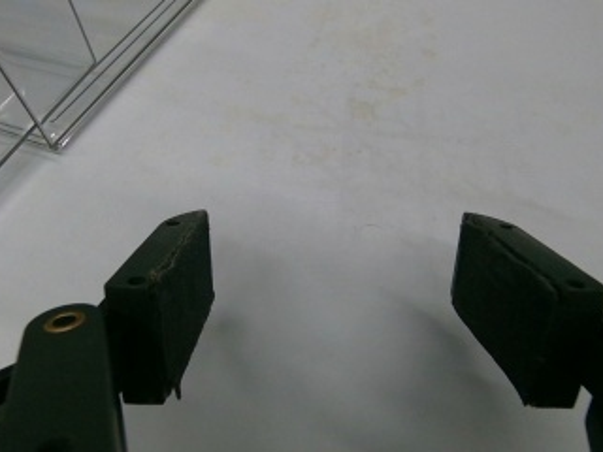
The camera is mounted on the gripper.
Q1. Give me the direct distance from the surface at (483, 419) to the surface at (48, 42). I need it in centimeters. A rough figure will do.
A1. The distance from the surface at (483, 419) to the surface at (48, 42) is 22 cm.

Q2. Distance of the surface at (398, 419) from the lens? I need it in centimeters. A rough figure will do.
A2. The depth of the surface at (398, 419) is 10 cm.

Q3. Please verify whether the lens is less than 9.4 cm from the surface at (276, 95). Yes or no?
A3. No

